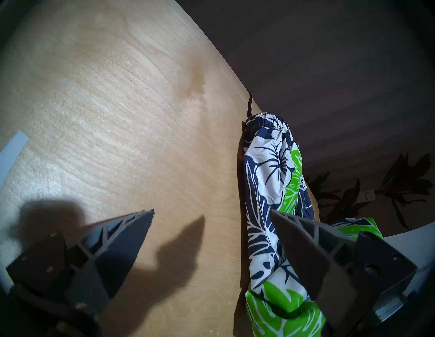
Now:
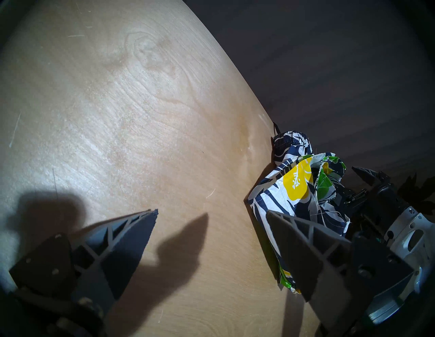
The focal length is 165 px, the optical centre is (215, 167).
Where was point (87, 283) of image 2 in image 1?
on the gripper
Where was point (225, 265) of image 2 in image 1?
[156, 214]
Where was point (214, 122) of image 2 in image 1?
[153, 57]
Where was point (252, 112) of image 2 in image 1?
[213, 65]
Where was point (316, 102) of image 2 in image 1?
[297, 78]
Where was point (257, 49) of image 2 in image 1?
[233, 25]
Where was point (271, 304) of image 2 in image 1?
[236, 277]
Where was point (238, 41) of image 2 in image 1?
[213, 18]
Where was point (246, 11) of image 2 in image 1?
out of view
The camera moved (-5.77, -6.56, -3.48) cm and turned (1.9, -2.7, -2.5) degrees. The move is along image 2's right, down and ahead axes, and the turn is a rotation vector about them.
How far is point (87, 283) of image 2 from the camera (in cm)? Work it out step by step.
In image 1: it moves with the camera, so can't triangulate
Depth ≈ 4.8 cm
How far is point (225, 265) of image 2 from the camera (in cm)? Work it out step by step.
In image 1: (156, 214)
Lens distortion: small
With the camera's turn undone = (156, 214) rotated by (-1.9, 2.7, 2.5) degrees = (162, 217)
Shift in x = 162 - 225 = -63 px
Pixels from centre = 162 - 215 = -53 px
Depth = (focal length × move right - pixels from centre × move ahead) / shift = (165 × (-5.77) - (-53) × (-3.48)) / (-63) = (-952.05 - 184.44) / (-63) = -1136.49 / (-63) = 18.0 cm
